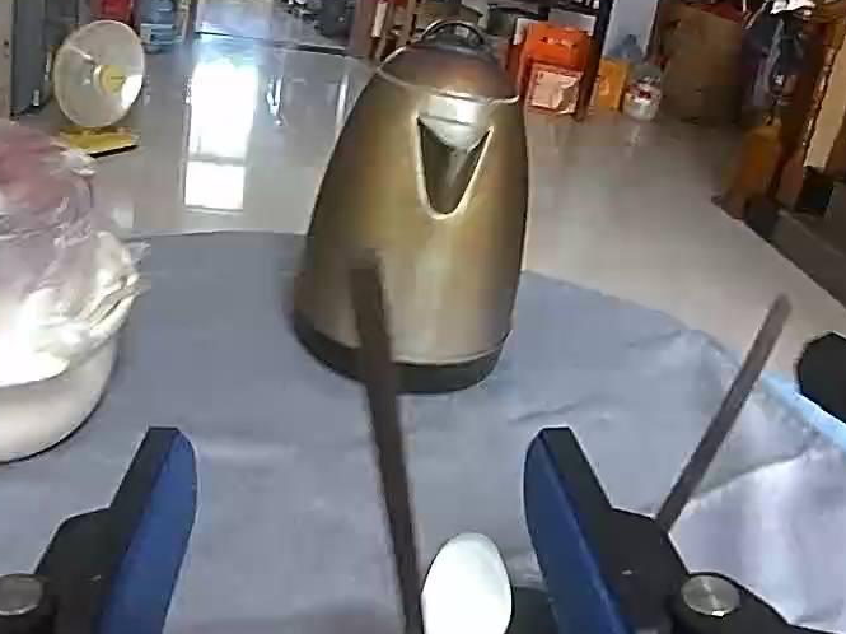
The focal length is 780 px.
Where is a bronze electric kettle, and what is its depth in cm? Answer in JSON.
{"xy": [420, 214], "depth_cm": 45.7}
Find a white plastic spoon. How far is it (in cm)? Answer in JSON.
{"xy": [468, 615], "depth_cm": 20.2}
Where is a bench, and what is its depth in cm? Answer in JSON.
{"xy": [229, 558], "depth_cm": 34.7}
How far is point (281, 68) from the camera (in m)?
3.984
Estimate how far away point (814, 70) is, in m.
2.735
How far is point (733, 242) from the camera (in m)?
2.756
